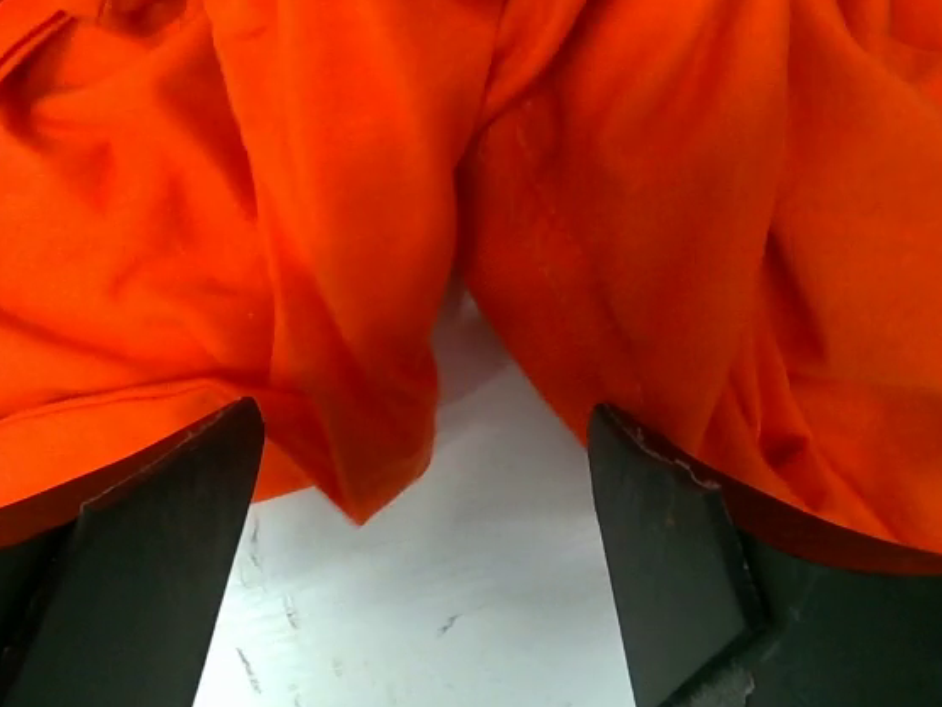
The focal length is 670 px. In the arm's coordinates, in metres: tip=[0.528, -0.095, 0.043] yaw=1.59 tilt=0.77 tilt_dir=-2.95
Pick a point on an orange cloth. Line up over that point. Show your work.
Orange cloth: at (210, 158)
Spot straight below the gripper: (425, 416)
Gap right in the picture ~ -0.056 m
Gap up in the picture ~ 0.059 m
Picture right, in the arm's axes = (cos(yaw), sin(yaw)) = (cos(1.59), sin(1.59)) = (-0.019, 1.000)
Picture up, in the arm's axes = (-sin(yaw), cos(yaw)) = (-1.000, -0.019)
Move = gap right * picture right + gap up * picture up = -0.056 * (-0.019, 1.000) + 0.059 * (-1.000, -0.019) = (-0.058, -0.057) m
Target = tip + move = (0.528, -0.095) + (-0.058, -0.057) = (0.470, -0.152) m
Length of the move = sqrt((-0.058)**2 + (-0.057)**2) = 0.081 m
Lined up before the move (within 0.02 m)? 0.081 >= 0.02, so no
